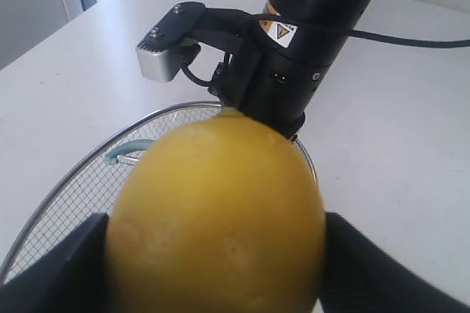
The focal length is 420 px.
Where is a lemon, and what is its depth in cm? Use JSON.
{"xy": [214, 230], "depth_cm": 8.7}
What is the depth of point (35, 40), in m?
1.06
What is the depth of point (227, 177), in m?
0.09
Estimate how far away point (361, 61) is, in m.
0.60
